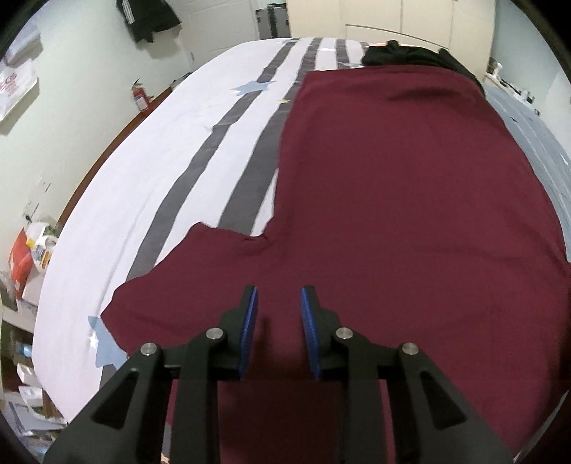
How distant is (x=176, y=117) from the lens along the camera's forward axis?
0.44m

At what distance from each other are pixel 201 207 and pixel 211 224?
3.5 centimetres

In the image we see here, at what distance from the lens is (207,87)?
509 mm

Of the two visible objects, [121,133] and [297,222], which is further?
[121,133]

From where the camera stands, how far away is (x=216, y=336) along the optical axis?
8.2 cm

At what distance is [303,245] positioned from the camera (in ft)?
0.68

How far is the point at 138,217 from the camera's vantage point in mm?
288

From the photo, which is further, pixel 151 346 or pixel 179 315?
pixel 179 315

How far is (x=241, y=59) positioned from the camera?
0.62 meters

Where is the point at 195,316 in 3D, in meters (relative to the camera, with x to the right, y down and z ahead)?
(-0.077, 0.075, 0.180)

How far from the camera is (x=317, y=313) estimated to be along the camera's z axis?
0.340 feet

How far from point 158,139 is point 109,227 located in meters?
0.23

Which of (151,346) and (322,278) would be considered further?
(322,278)

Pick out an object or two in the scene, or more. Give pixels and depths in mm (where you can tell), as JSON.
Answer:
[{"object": "dark red T-shirt", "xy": [392, 200]}, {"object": "fire extinguisher", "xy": [140, 96], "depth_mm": 1335}]

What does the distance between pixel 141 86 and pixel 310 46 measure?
1592mm

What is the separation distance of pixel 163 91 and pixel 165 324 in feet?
7.84

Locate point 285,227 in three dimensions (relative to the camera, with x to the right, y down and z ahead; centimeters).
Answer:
(0.5, -0.7, 21.9)

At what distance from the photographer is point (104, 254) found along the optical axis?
0.27m
